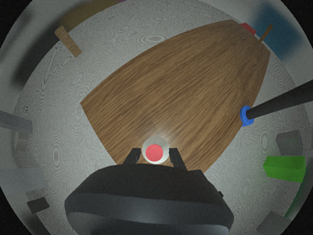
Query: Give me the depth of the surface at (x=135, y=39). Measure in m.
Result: roughly 1.375m
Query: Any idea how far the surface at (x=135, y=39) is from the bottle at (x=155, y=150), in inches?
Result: roughly 71.2in
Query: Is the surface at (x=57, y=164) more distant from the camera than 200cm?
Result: no
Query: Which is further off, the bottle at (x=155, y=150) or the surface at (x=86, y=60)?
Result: the surface at (x=86, y=60)
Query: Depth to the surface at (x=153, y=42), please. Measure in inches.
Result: roughly 52.5in
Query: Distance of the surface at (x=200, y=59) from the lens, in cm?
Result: roughly 43.9cm
